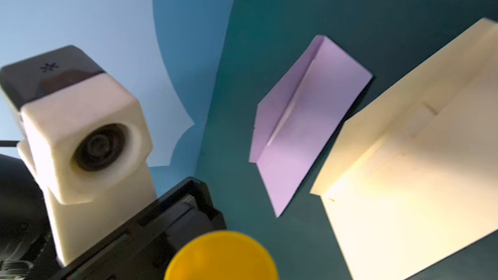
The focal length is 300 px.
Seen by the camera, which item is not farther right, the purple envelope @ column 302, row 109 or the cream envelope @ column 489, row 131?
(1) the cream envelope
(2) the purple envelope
2

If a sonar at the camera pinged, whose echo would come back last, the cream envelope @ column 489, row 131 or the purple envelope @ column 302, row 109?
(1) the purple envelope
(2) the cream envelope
1

